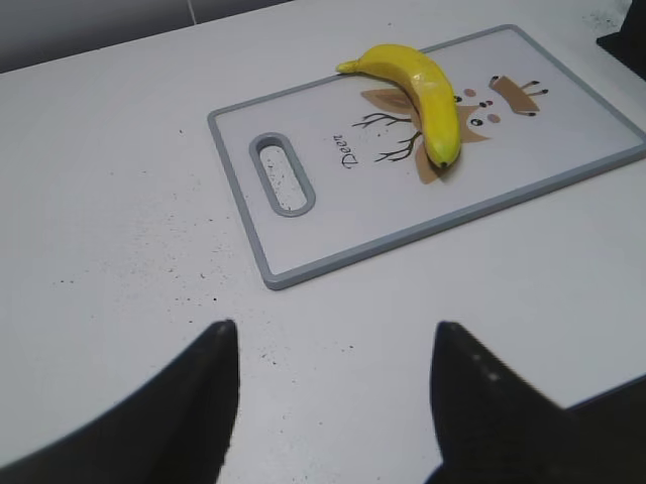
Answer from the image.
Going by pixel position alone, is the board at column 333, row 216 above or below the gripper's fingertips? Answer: In the photo, the board at column 333, row 216 is above the gripper's fingertips.
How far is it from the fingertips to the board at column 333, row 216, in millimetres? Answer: It measures 296 mm.
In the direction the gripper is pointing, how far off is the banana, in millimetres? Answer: It's 370 mm.
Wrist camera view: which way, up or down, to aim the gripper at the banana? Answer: That's a move up.
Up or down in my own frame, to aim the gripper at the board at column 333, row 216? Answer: The gripper should go down.
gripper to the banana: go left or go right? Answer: Right, judging by the image.
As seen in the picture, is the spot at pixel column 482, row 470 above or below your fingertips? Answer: In the picture, the spot at pixel column 482, row 470 is below the fingertips.
